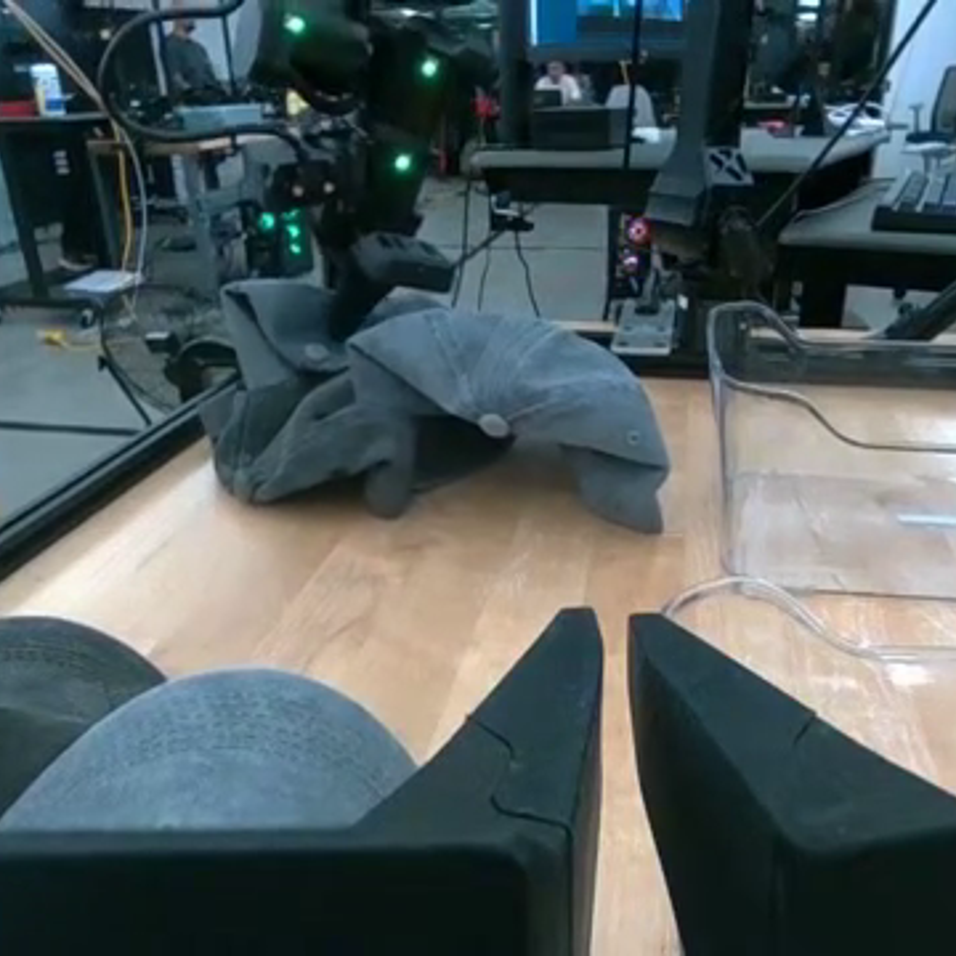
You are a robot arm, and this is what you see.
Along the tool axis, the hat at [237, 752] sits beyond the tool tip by 101 mm.
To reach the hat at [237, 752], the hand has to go left.
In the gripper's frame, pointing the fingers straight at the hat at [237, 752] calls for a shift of 89 mm left and 95 mm down.
